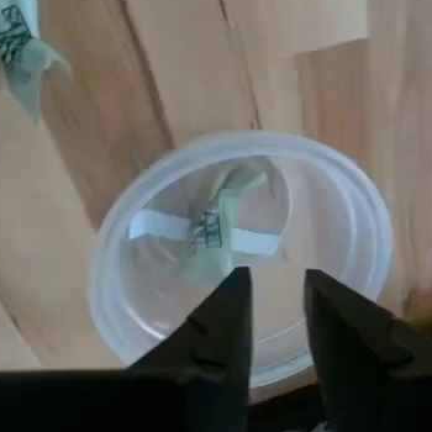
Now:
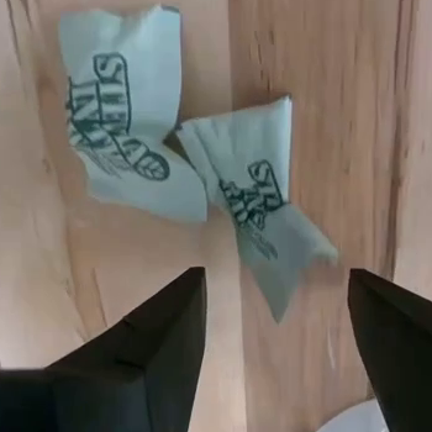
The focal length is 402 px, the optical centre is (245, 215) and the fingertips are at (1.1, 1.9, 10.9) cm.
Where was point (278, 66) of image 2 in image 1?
out of view
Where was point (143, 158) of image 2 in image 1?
out of view
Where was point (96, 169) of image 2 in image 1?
out of view
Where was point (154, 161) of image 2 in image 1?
out of view
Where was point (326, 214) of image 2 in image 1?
[71, 42]
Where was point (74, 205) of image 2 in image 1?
out of view
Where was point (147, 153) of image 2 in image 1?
out of view
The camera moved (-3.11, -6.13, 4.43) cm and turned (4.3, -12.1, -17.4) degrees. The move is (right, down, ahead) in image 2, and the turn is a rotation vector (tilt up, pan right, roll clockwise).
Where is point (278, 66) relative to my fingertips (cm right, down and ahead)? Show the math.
Match in image 1: out of view, so can't triangulate
Depth ≈ 8.9 cm
Right of the camera = (x − centre x) × depth ÷ focal length = (278 − 245) × 8.9 ÷ 402 = 0.7 cm
Down from the camera = (y − centre y) × depth ÷ focal length = (66 − 215) × 8.9 ÷ 402 = -3.3 cm
Offset = (right, down, depth) − fingertips = (0.7, -3.3, 8.9) − (1.1, 1.9, 10.9) = (-0.4, -5.2, -2.0) cm
Is that point where the fingertips would close? no
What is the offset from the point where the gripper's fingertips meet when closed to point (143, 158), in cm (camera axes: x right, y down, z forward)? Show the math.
Match in image 1: out of view, so can't triangulate
Depth ≈ 9.2 cm
Right of the camera = (x − centre x) × depth ÷ focal length = (143 − 245) × 9.2 ÷ 402 = -2.3 cm
Down from the camera = (y − centre y) × depth ÷ focal length = (158 − 215) × 9.2 ÷ 402 = -1.3 cm
Offset = (right, down, depth) − fingertips = (-2.3, -1.3, 9.2) − (1.1, 1.9, 10.9) = (-3.4, -3.2, -1.7) cm
Is that point where the fingertips would close? no
